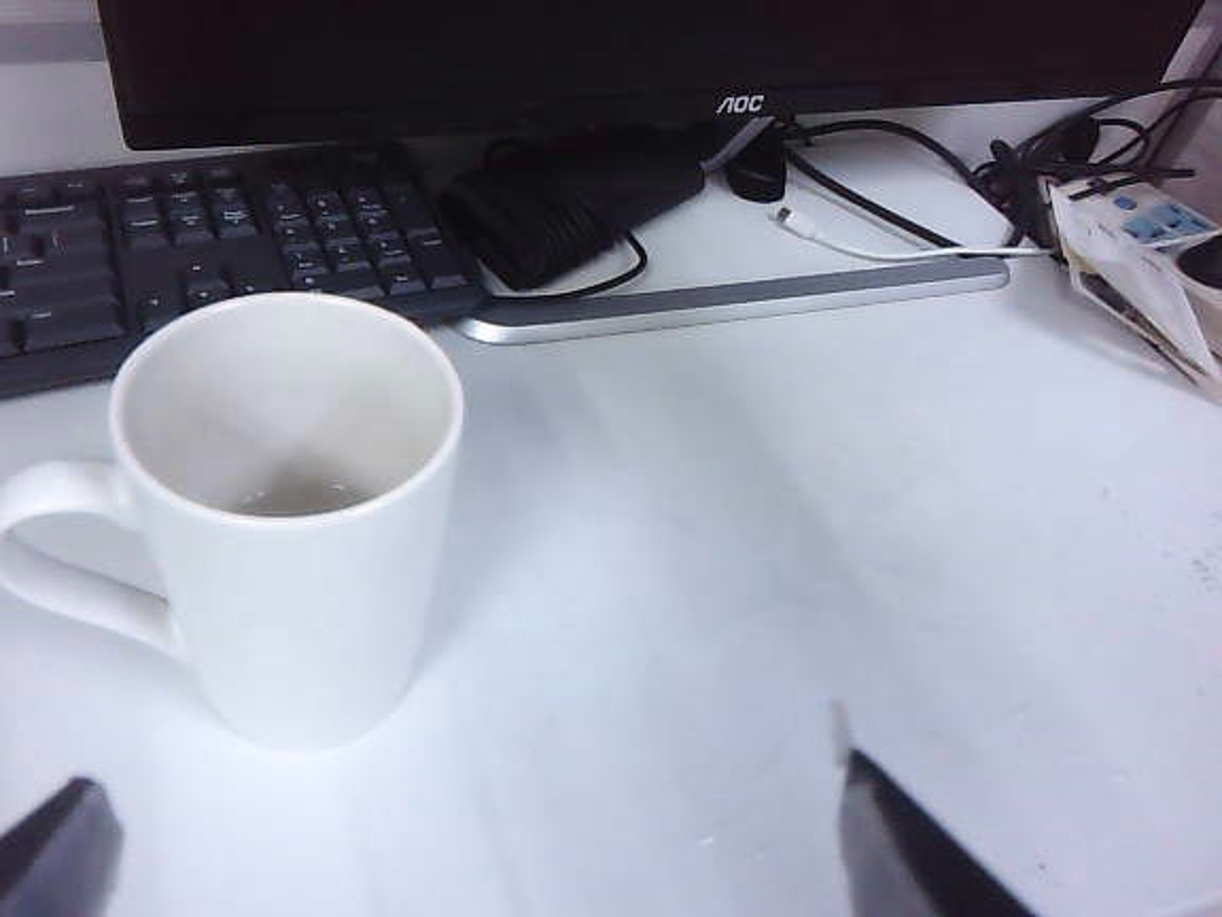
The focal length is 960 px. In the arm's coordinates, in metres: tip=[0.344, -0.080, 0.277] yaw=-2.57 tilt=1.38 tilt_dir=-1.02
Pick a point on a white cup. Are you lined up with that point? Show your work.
White cup: at (310, 408)
Spot straight below the gripper: below the image
Gap right in the image ≈ -0.056 m
Gap up in the image ≈ 0.172 m
Image right, in the arm's axes = (cos(yaw), sin(yaw)) = (cos(-2.57), sin(-2.57)) = (-0.841, -0.541)
Image up, in the arm's axes = (-sin(yaw), cos(yaw)) = (0.541, -0.841)
Move = gap right · image right + gap up · image up = -0.056 · (-0.841, -0.541) + 0.172 · (0.541, -0.841) = (0.140, -0.114) m
Target = tip + move = (0.344, -0.080) + (0.140, -0.114) = (0.484, -0.194) m
Distance to move = √(0.140² + (-0.114)²) = 0.181 m
Lined up (within 0.02 m)? 0.181 ≥ 0.02, so no
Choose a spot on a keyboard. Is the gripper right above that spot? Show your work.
Keyboard: at (13, 285)
Spot straight below the gripper: below the image
Gap right in the image ≈ -0.200 m
Gap up in the image ≈ 0.284 m
Image right, in the arm's axes = (cos(yaw), sin(yaw)) = (cos(-2.57), sin(-2.57)) = (-0.841, -0.541)
Image up, in the arm's axes = (-sin(yaw), cos(yaw)) = (0.541, -0.841)
Move = gap right · image right + gap up · image up = -0.200 · (-0.841, -0.541) + 0.284 · (0.541, -0.841) = (0.322, -0.131) m
Target = tip + move = (0.344, -0.080) + (0.322, -0.131) = (0.666, -0.211) m
Distance to move = √(0.322² + (-0.131)²) = 0.348 m
Lined up (within 0.02 m)? 0.348 ≥ 0.02, so no
